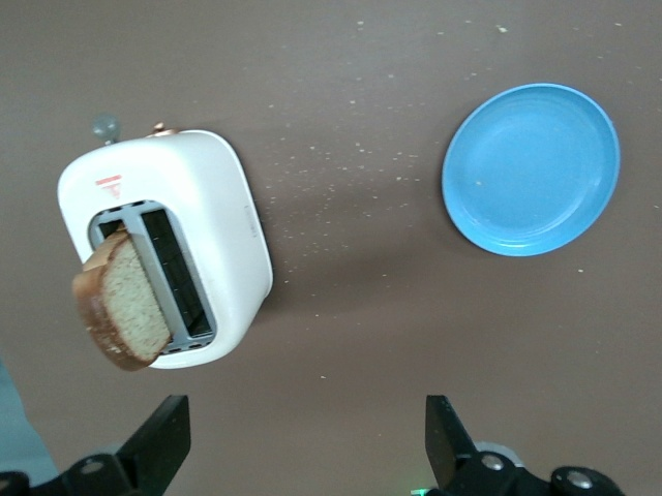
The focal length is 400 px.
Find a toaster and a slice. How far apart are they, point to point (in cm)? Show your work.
Toaster: at (173, 186), depth: about 34.1 cm
Slice: at (118, 305), depth: about 31.8 cm
Difference in the image plane: about 10.5 cm
Depth difference = 34.1 - 31.8 = 2.3 cm
Total distance = sqrt(difference in the image plane^2 + depth difference^2) = sqrt(10.5^2 + 2.3^2) = 10.7 cm
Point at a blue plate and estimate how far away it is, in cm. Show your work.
Position in the image: (530, 176)
Opposite edges: (473, 112), (588, 226)
Apparent span = sqrt((588 - 473)^2 + (226 - 112)^2) = 162 px
Real span: about 19.4 cm
Depth = focal length * real span / apparent span = 400 * 19.4 / 162 = 47.9 cm
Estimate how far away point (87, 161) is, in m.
0.337
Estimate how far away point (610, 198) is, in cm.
48.7
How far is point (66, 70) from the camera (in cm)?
46.5
